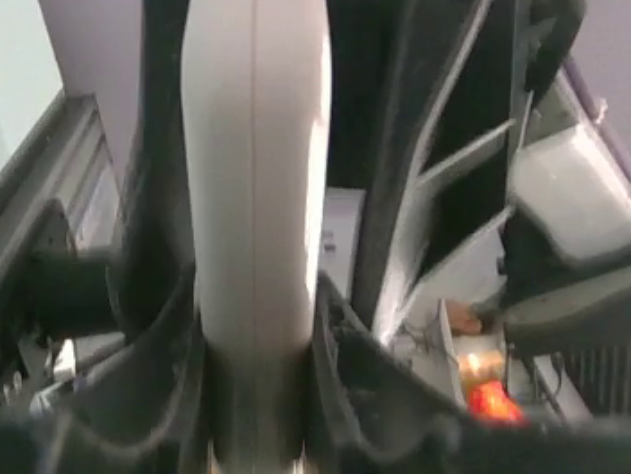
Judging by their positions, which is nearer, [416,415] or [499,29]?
[416,415]

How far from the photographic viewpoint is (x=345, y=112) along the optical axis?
0.504ft

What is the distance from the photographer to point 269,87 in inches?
2.99

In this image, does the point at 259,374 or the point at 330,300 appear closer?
the point at 259,374

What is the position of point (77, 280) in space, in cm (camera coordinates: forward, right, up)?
(47.4, -16.3, -3.0)

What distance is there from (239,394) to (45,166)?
0.505 meters

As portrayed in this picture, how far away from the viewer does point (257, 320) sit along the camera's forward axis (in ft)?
0.321

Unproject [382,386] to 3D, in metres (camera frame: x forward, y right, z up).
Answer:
(0.090, 0.008, -0.019)

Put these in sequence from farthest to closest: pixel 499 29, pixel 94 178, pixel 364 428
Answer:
1. pixel 94 178
2. pixel 499 29
3. pixel 364 428

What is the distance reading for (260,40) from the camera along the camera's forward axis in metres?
0.077

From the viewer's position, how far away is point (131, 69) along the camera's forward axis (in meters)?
0.716

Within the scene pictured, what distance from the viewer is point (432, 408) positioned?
8.3 cm

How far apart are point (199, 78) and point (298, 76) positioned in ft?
0.036

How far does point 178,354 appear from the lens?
0.328 ft

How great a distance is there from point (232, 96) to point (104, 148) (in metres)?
0.708

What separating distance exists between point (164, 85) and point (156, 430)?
94 millimetres

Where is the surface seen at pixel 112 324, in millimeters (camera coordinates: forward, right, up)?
(480, -140, -60)

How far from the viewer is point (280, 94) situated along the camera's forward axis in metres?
0.076

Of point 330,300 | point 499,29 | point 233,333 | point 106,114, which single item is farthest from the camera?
point 106,114

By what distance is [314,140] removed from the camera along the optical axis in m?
0.081

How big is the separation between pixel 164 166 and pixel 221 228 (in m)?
0.059

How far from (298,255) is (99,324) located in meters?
0.418

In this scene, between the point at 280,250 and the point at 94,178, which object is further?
the point at 94,178
